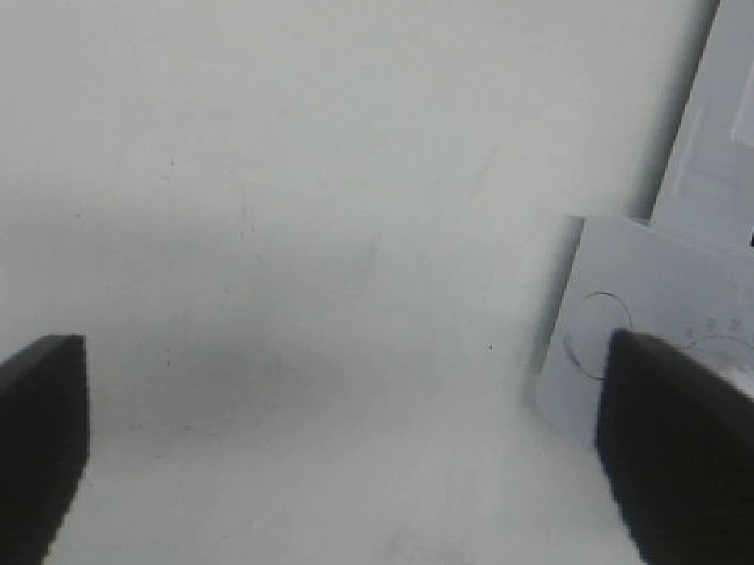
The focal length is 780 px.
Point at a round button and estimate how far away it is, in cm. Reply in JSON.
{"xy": [602, 313], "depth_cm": 31.3}
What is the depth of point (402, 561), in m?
0.37
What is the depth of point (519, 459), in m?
0.38
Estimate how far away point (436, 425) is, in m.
0.36
